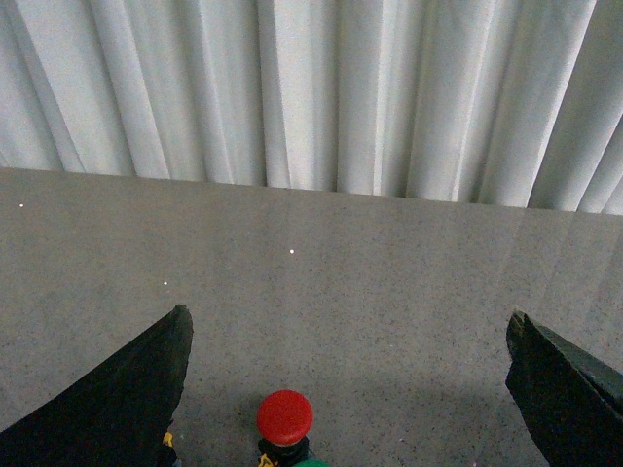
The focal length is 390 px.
### Next, the distance between the red domed push-button at (283,416) and point (568,33). (Unit: centimetres) Reply in plain English. Write "N/A" for anything that's not in the picture.
I get 59.5 centimeters.

### Could you check if point (21,191) is closer to the camera than 40 centimeters? Yes or no?
No

### Can you see a grey speckled table? Yes or no?
Yes

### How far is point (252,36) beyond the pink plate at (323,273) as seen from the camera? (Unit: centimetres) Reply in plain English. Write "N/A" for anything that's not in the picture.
N/A

### What's the distance from my viewpoint to point (51,429)? (Unit: centimetres) Reply in plain English.
About 6.1 centimeters from the camera.

### Where in the image do you see the white pleated curtain, and how far from the camera (in centimetres)? Write "N/A" for anything that's not in the picture.
(322,88), 63.0 centimeters

